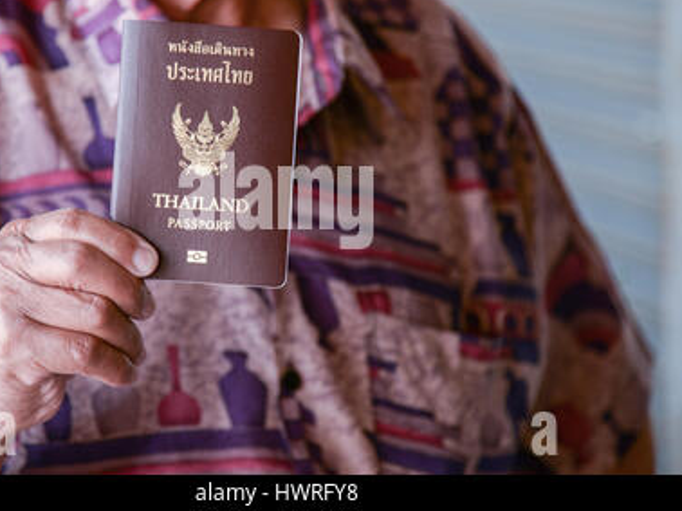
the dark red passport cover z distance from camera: 645 millimeters
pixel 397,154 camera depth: 831 millimeters
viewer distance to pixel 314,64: 806 millimeters
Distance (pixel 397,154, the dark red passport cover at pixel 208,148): 215 millimeters
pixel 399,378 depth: 798 millimeters
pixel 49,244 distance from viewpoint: 624 millimeters
